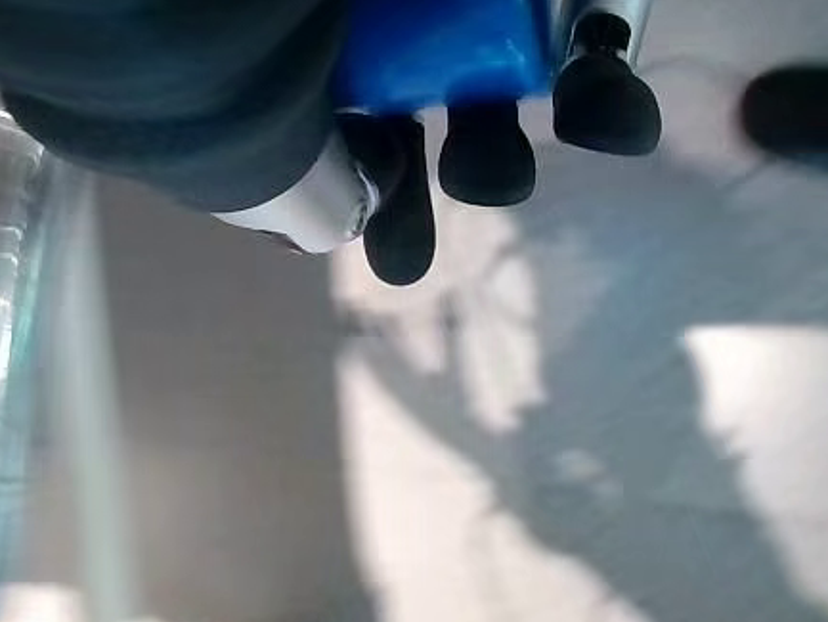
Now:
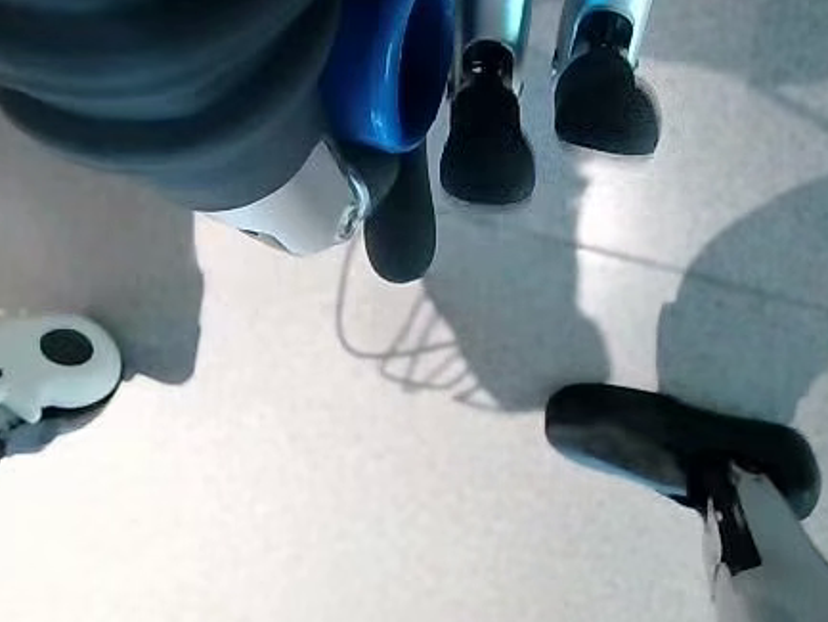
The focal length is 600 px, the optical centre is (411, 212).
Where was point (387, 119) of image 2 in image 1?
moved
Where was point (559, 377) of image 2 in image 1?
out of view
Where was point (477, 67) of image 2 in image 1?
moved
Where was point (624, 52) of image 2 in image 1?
on the gripper
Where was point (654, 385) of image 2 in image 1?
out of view
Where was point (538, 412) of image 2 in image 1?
out of view
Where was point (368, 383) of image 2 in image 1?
out of view
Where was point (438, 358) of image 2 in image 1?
out of view
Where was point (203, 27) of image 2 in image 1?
on the gripper
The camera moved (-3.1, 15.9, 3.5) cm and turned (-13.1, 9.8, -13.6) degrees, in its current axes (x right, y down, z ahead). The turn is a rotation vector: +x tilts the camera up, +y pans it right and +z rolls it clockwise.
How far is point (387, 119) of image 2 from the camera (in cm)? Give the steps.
Match in image 1: it moved, so can't triangulate
Depth by eye: about 11.2 cm
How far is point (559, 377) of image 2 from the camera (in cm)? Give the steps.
Match in image 1: out of view, so can't triangulate
Depth by eye: about 47.5 cm
